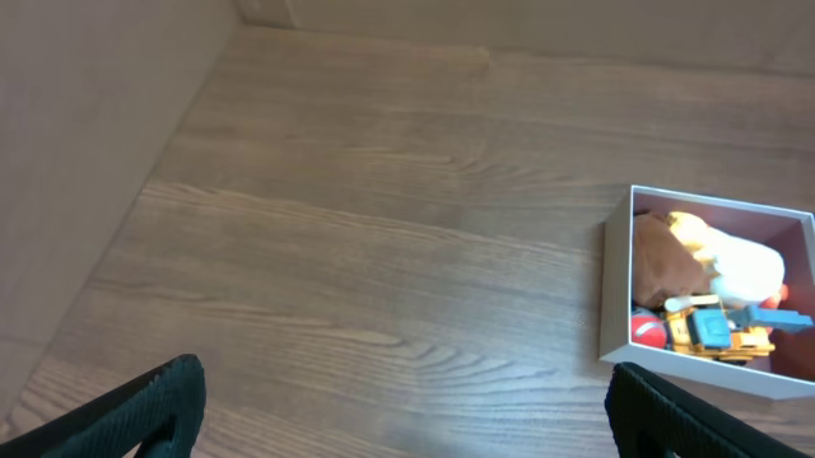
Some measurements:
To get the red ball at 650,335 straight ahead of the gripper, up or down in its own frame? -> down
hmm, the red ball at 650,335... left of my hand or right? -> right
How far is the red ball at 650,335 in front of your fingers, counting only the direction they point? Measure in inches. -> 10.9 in
